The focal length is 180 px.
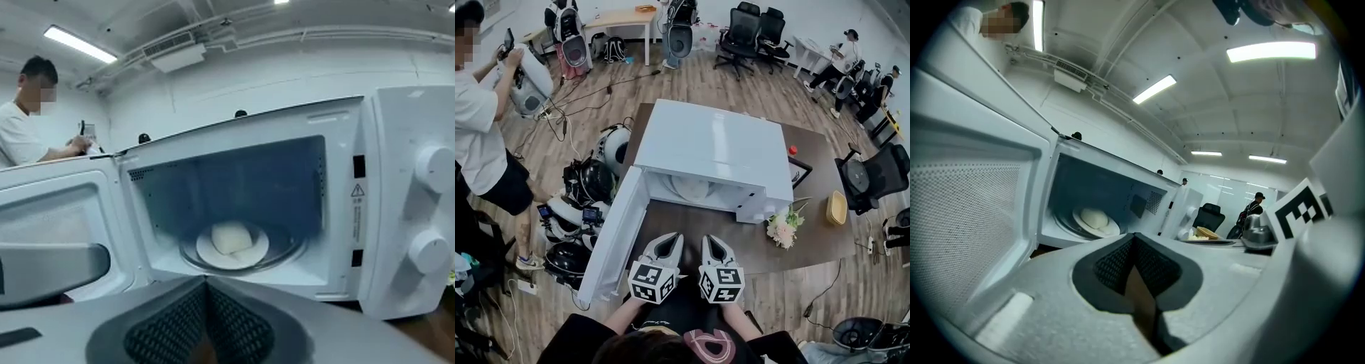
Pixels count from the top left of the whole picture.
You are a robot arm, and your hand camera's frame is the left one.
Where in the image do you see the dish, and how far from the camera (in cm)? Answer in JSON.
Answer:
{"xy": [235, 261], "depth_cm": 27.0}

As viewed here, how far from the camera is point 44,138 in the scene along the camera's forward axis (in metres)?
2.46

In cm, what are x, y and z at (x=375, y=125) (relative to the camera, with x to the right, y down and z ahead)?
(13.2, -5.1, 14.1)

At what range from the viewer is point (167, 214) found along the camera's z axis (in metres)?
0.39

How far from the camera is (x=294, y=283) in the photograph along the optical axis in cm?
21.8

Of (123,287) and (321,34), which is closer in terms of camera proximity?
(123,287)

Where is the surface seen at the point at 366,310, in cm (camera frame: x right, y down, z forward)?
(16.3, 14.4, 16.1)

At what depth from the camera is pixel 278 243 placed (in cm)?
32.4

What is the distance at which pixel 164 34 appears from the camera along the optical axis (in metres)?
2.78

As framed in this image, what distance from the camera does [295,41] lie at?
285.2cm

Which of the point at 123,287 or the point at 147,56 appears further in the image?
the point at 147,56

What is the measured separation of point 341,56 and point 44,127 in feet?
18.08

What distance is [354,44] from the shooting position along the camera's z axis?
259.4cm

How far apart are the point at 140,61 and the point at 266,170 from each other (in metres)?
3.85

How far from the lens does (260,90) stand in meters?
3.15

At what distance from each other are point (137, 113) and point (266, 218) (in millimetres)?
4098

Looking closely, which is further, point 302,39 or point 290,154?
point 302,39

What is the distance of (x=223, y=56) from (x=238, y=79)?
57.0 cm
